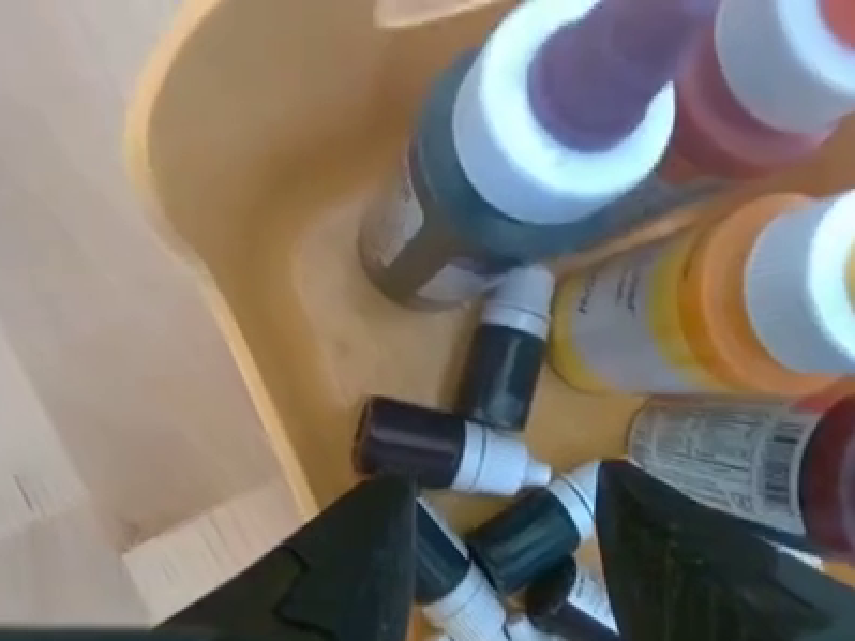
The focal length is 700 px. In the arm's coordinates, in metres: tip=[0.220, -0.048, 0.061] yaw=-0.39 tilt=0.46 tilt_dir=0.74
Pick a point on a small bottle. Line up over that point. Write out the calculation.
Small bottle: pixel (412, 440)
Going straight down, the gripper lands at: (431, 474)
Gap right in the picture ≈ -0.005 m
Gap up in the picture ≈ 0.009 m
Picture right, in the arm's axes = (cos(yaw), sin(yaw)) = (cos(-0.39), sin(-0.39)) = (0.925, -0.380)
Picture up, in the arm's axes = (-sin(yaw), cos(yaw)) = (0.380, 0.925)
Move = gap right × picture right + gap up × picture up = -0.005 × (0.925, -0.380) + 0.009 × (0.380, 0.925) = (-0.001, 0.010) m
Target = tip + move = (0.220, -0.048) + (-0.001, 0.010) = (0.219, -0.038) m
Distance to move = √((-0.001)² + 0.010²) = 0.010 m
Already lined up (within 0.02 m)? 0.010 < 0.02, so yes
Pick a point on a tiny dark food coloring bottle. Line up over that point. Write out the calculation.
Tiny dark food coloring bottle: pixel (504, 363)
Going straight down, the gripper lands at: (431, 474)
Gap right in the picture ≈ 0.020 m
Gap up in the picture ≈ 0.028 m
Picture right, in the arm's axes = (cos(yaw), sin(yaw)) = (cos(-0.39), sin(-0.39)) = (0.925, -0.380)
Picture up, in the arm's axes = (-sin(yaw), cos(yaw)) = (0.380, 0.925)
Move = gap right × picture right + gap up × picture up = 0.020 × (0.925, -0.380) + 0.028 × (0.380, 0.925) = (0.029, 0.018) m
Target = tip + move = (0.220, -0.048) + (0.029, 0.018) = (0.249, -0.030) m
Distance to move = √(0.029² + 0.018²) = 0.034 m
Already lined up (within 0.02 m)? 0.034 ≥ 0.02, so no
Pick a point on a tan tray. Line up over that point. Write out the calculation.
Tan tray: pixel (283, 86)
Going straight down, the gripper lands at: (431, 474)
Gap right in the picture ≈ -0.035 m
Gap up in the picture ≈ 0.073 m
Picture right, in the arm's axes = (cos(yaw), sin(yaw)) = (cos(-0.39), sin(-0.39)) = (0.925, -0.380)
Picture up, in the arm's axes = (-sin(yaw), cos(yaw)) = (0.380, 0.925)
Move = gap right × picture right + gap up × picture up = -0.035 × (0.925, -0.380) + 0.073 × (0.380, 0.925) = (-0.005, 0.081) m
Target = tip + move = (0.220, -0.048) + (-0.005, 0.081) = (0.215, 0.033) m
Distance to move = √((-0.005)² + 0.081²) = 0.081 m
Already lined up (within 0.02 m)? 0.081 ≥ 0.02, so no
